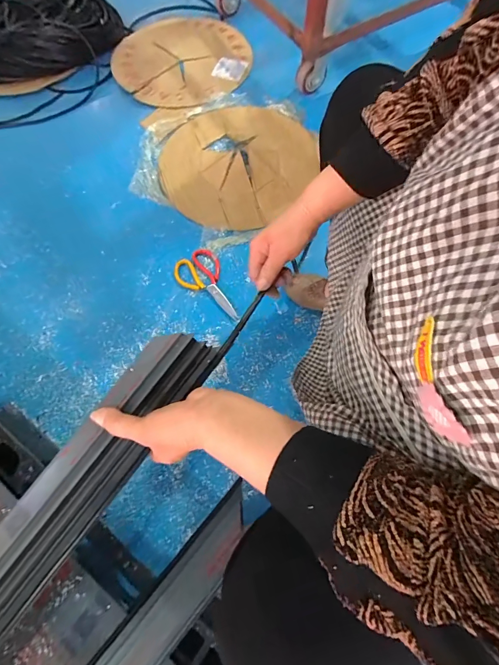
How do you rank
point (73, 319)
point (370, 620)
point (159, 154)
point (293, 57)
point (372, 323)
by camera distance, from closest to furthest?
point (370, 620), point (372, 323), point (73, 319), point (159, 154), point (293, 57)

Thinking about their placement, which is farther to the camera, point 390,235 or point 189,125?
point 189,125

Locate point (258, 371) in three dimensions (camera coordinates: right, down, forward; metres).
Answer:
(0.021, 0.088, 0.759)

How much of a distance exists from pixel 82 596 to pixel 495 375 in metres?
0.56

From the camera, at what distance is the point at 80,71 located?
45.32 inches

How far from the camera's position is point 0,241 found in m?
0.90

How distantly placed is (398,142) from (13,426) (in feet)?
2.75

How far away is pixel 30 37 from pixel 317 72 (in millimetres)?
916

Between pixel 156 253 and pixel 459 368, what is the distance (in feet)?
2.72

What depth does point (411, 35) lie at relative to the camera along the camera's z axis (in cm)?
114.8

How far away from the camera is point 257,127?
1.01 m

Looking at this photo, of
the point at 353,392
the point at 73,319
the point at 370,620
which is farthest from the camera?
the point at 73,319

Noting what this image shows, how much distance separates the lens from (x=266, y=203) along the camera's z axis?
929mm

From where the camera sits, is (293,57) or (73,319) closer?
(73,319)

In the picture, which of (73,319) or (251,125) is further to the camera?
(251,125)

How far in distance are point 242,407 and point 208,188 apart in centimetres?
80.4

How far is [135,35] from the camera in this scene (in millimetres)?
1194

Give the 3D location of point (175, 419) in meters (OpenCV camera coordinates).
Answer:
(-0.068, 0.080, 0.312)

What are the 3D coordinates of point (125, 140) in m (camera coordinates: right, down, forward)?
(-0.381, -0.590, 1.048)

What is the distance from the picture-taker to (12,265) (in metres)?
0.88

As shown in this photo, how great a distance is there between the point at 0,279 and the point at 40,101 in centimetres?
65.9

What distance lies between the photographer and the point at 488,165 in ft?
0.62

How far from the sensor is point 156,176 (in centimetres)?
97.4
